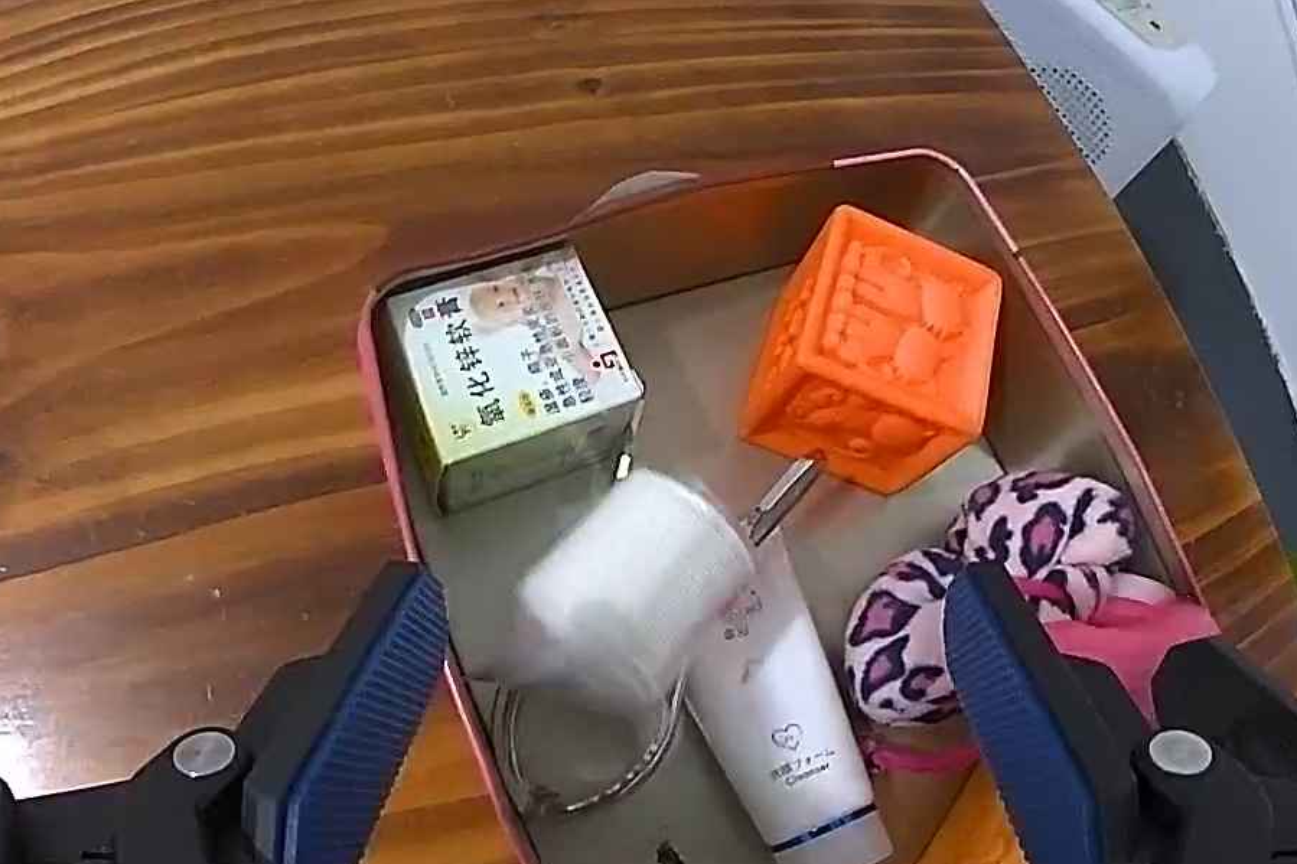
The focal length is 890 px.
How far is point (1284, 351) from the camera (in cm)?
106.4
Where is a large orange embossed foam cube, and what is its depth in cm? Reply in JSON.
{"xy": [876, 354], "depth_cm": 22.1}
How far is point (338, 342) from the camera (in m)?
0.24
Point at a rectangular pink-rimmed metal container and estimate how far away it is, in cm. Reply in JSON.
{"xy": [1045, 331], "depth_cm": 23.8}
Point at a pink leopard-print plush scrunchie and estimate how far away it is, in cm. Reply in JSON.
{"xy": [903, 639], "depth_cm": 20.6}
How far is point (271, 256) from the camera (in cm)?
25.1
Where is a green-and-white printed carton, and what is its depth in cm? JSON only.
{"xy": [520, 375], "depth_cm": 20.0}
